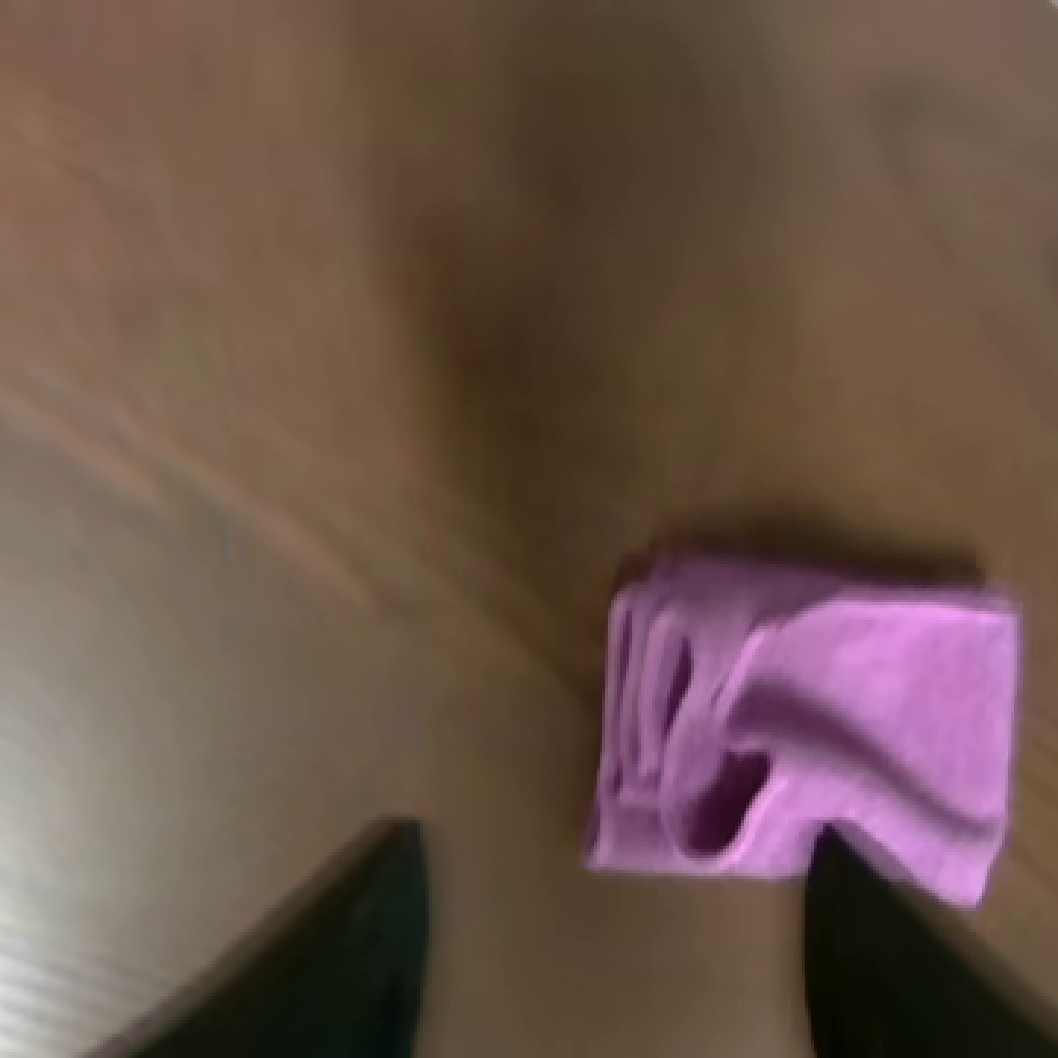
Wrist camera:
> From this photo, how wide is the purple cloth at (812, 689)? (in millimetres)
98 mm
